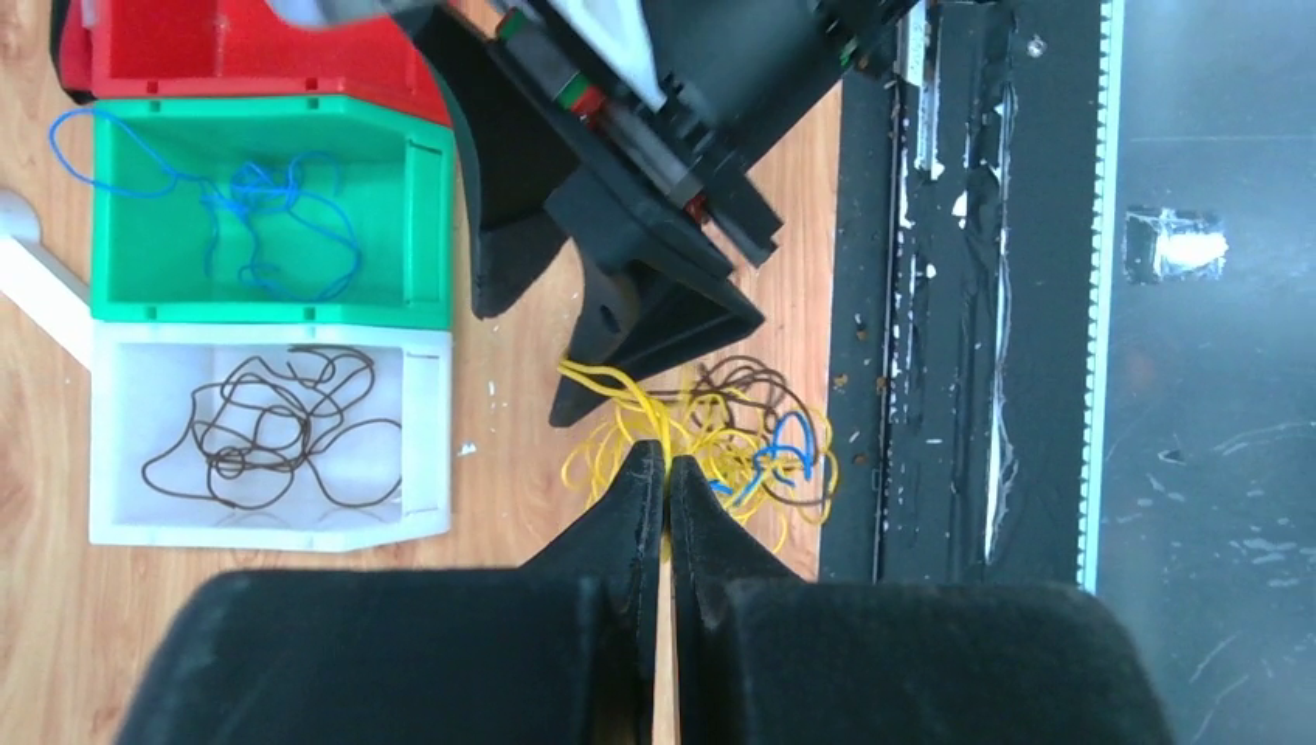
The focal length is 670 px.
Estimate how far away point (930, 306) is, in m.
0.41
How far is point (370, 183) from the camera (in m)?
0.43
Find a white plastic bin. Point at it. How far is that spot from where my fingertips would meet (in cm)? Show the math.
Where the fingertips would meet: pixel (666, 463), depth ≈ 14.9 cm
White plastic bin: pixel (157, 357), depth ≈ 38.6 cm
Ahead = object depth - fingertip depth = 38.6 - 14.9 = 23.7 cm
Right of the fingertips ≈ -29.8 cm
Down from the fingertips ≈ -3.1 cm
Straight-line distance = √(ahead² + right² + down²) = √(23.7² + (-29.8)² + (-3.1)²) = 38.2 cm
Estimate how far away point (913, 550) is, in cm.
41.4
